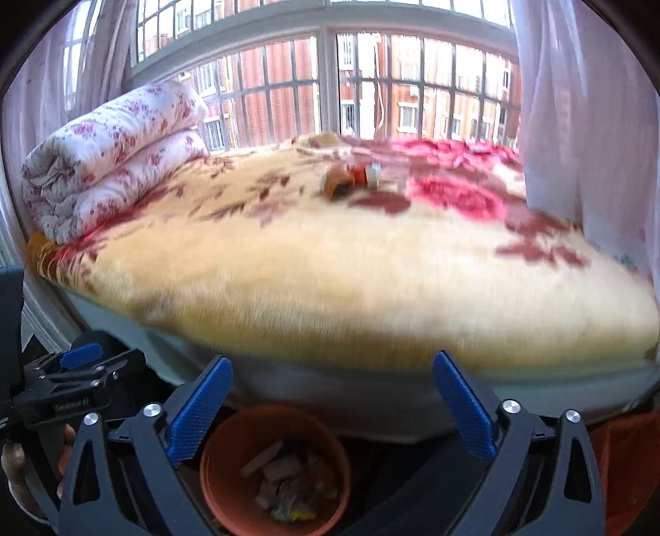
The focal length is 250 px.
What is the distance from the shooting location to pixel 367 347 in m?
0.195

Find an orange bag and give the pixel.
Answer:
(627, 462)

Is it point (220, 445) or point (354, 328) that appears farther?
point (220, 445)

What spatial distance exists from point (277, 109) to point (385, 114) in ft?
1.295

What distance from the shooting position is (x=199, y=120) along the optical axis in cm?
64.5

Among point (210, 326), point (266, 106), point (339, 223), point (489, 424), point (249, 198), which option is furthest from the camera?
point (266, 106)

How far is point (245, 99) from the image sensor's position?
2.421 feet

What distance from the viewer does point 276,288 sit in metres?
0.222

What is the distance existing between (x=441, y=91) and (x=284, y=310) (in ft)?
2.914

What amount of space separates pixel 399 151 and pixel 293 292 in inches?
23.32

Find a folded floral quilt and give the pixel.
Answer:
[111,161]

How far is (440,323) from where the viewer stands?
0.186 metres

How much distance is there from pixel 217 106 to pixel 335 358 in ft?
3.545

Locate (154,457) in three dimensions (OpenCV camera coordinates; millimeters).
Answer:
(-48, 46, 44)

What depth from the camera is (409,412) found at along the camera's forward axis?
1.037 feet

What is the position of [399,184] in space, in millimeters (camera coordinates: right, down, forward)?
(129, -195, 447)

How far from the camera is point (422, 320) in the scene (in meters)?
0.190

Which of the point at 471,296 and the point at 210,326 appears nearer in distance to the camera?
the point at 471,296

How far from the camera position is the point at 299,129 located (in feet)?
2.640
